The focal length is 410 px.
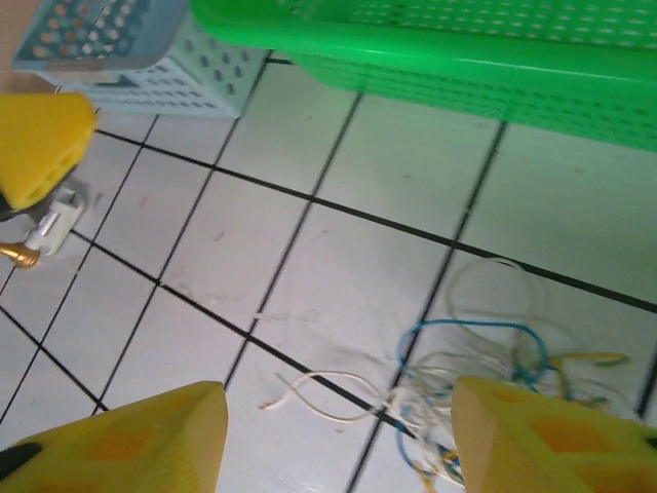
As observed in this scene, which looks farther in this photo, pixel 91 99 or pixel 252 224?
pixel 91 99

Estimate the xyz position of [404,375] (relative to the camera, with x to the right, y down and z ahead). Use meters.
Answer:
(0.041, 0.066, 0.215)

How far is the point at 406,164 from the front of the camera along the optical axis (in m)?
0.250

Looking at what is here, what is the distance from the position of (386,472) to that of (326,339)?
0.076 m

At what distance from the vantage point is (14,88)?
0.507m

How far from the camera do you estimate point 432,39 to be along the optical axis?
0.149 metres

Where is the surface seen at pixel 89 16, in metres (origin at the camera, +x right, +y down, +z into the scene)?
(-0.230, -0.225, 0.387)

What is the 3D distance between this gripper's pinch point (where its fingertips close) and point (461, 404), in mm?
27

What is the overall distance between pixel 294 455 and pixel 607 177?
221 mm

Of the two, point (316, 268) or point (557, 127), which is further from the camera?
point (316, 268)

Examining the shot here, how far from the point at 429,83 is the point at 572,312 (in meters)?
0.131

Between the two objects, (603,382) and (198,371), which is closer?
(603,382)

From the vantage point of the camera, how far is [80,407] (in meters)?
0.312

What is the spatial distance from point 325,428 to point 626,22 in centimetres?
27.1

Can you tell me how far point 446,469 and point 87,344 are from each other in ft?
0.945

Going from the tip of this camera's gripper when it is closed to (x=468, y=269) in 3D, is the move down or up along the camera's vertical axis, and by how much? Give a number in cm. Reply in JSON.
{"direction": "up", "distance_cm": 2.4}

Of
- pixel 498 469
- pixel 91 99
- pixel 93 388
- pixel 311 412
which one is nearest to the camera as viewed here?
pixel 498 469

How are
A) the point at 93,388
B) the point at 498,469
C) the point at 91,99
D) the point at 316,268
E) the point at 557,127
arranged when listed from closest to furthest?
the point at 498,469 → the point at 557,127 → the point at 316,268 → the point at 93,388 → the point at 91,99

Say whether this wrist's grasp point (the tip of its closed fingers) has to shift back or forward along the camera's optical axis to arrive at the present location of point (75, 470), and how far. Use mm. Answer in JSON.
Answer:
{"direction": "back", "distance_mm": 35}

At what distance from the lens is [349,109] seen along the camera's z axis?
0.280 metres

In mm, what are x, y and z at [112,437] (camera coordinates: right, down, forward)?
(-38, 33, 70)

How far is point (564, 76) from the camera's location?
126 millimetres

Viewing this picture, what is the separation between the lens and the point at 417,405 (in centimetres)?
20.8

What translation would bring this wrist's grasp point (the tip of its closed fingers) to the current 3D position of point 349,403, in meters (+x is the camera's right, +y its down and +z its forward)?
(0.010, 0.050, 0.130)

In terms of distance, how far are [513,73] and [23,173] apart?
8.60 inches

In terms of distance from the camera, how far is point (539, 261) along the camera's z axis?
20.2 cm

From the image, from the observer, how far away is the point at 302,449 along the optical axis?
0.744ft
